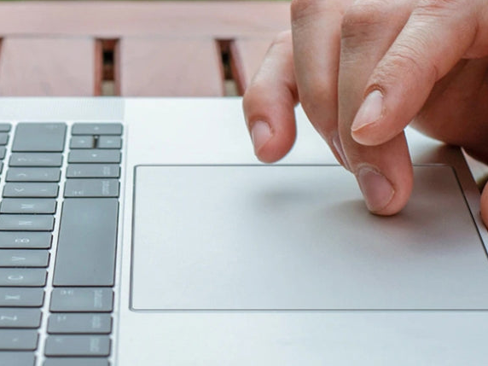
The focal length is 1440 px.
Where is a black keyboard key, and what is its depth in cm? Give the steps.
Location: (87, 243)
Endpoints: (80, 285), (94, 199)
Size in pixels = sqrt((94 - 80)^2 + (285 - 199)^2) = 87 px
Actual size: about 2.6 cm
Distance from the camera = focal length * actual size / size in pixels = 1440 * 2.6 / 87 = 43.0 cm
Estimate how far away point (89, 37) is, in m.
0.603
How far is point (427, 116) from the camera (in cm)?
49.8
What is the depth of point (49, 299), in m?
0.404
